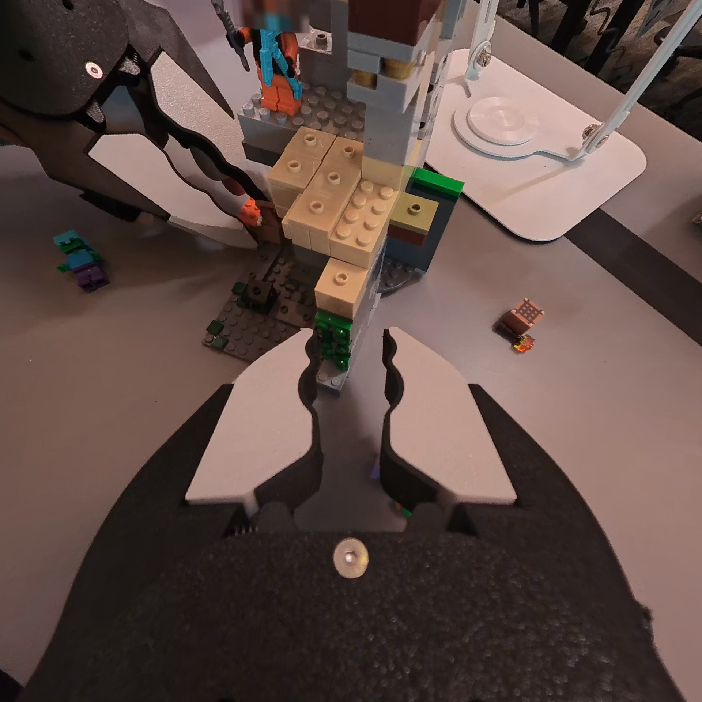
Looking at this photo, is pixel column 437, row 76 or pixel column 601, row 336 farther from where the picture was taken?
pixel column 601, row 336

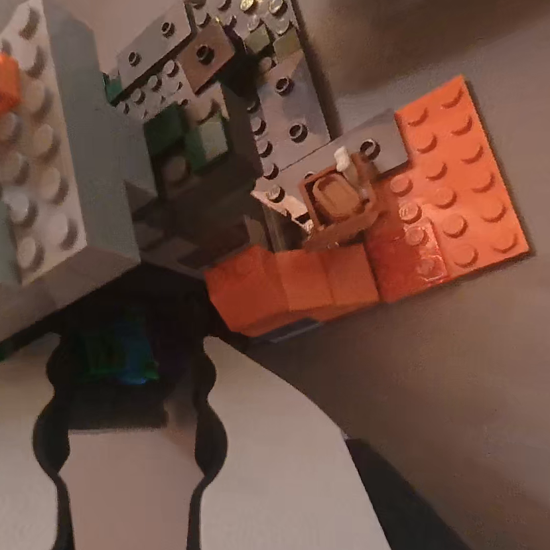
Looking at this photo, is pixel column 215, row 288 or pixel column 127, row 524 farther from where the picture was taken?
pixel column 127, row 524

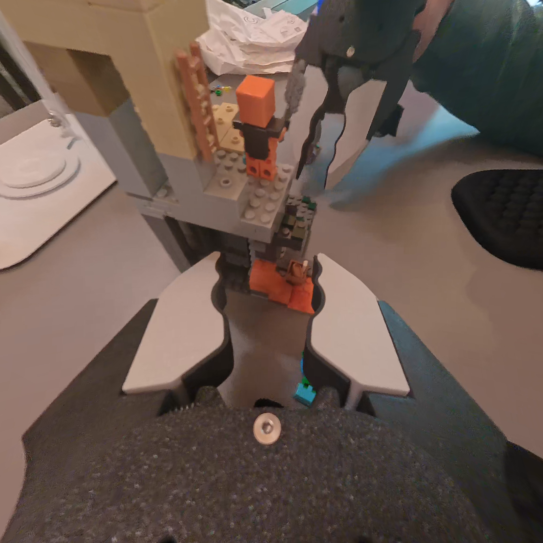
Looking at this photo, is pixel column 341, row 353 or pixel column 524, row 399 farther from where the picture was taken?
pixel column 524, row 399

